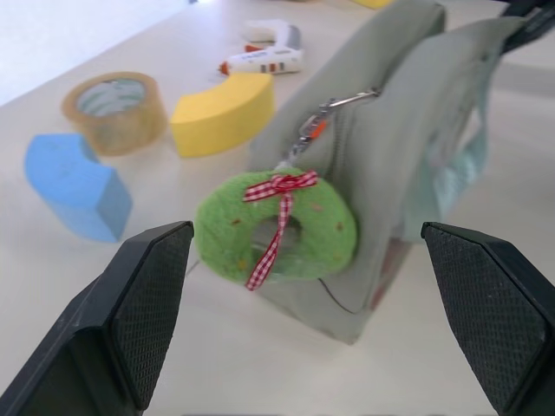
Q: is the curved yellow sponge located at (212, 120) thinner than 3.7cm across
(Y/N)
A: N
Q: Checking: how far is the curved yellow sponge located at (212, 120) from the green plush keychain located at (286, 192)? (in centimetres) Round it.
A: 23cm
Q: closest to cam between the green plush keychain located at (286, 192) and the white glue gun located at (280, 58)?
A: the green plush keychain
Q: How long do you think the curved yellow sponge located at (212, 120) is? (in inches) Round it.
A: 5in
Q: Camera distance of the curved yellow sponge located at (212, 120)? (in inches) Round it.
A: 14in
